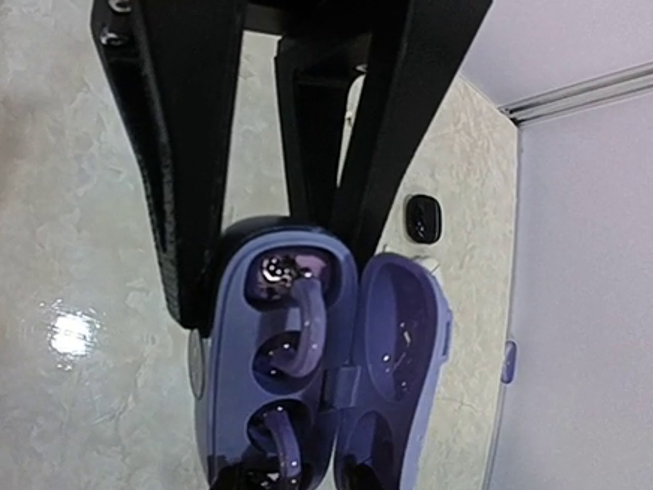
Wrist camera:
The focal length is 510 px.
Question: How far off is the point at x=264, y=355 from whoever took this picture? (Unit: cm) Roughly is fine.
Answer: Roughly 9 cm from the viewpoint.

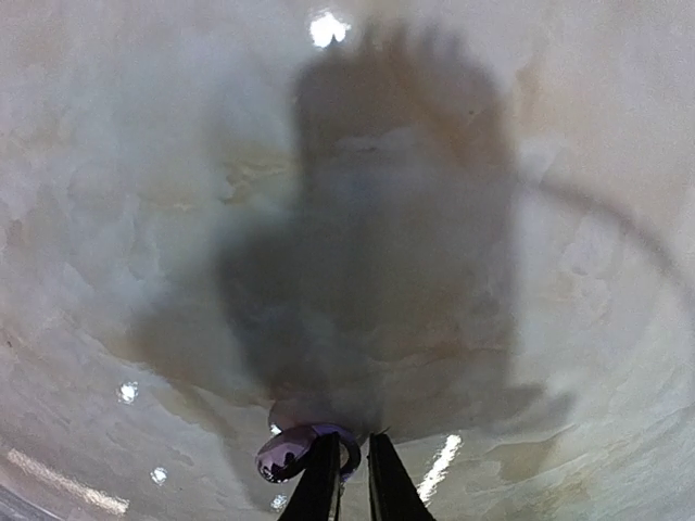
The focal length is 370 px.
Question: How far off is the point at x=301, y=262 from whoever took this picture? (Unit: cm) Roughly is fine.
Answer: Roughly 7 cm from the viewpoint.

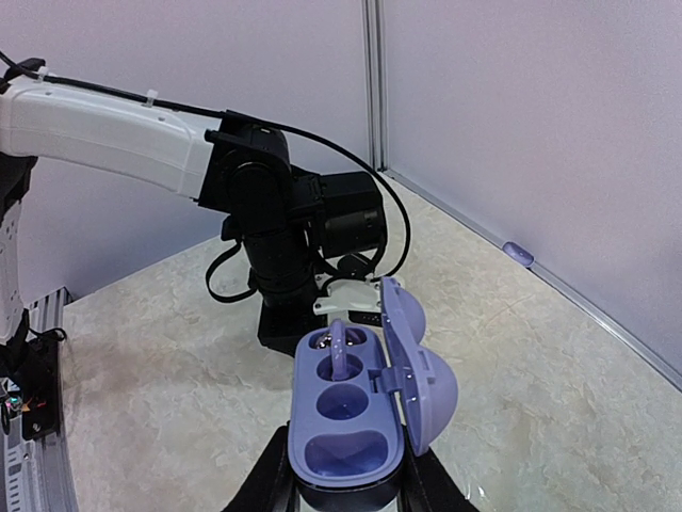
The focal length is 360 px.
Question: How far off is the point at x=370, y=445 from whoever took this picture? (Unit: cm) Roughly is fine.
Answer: Roughly 7 cm from the viewpoint.

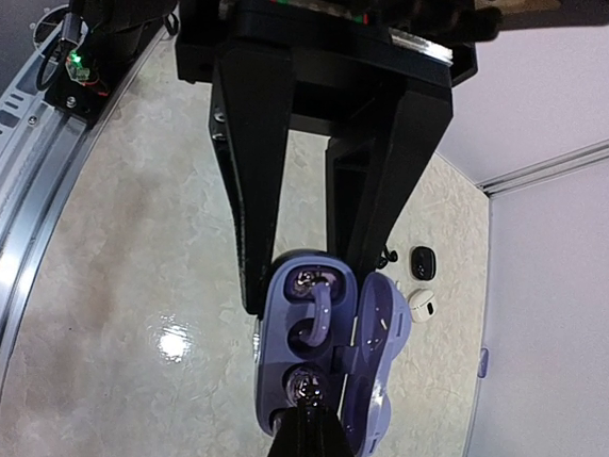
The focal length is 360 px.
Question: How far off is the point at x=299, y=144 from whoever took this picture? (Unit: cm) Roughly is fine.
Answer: Roughly 48 cm from the viewpoint.

